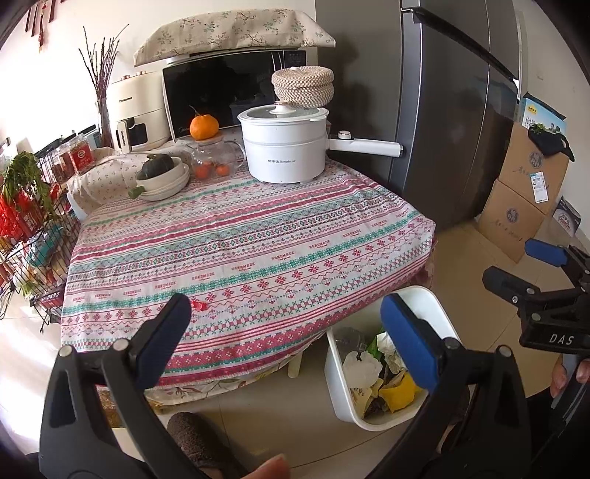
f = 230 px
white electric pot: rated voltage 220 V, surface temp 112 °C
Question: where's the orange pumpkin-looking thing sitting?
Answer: It's on top of the clear glass pitcher, next to the white pot.

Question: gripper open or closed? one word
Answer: open

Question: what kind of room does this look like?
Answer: a home kitchen or dining area

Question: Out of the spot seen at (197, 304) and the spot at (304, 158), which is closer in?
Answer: spot seen at (197, 304)

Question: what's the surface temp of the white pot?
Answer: 112 °C

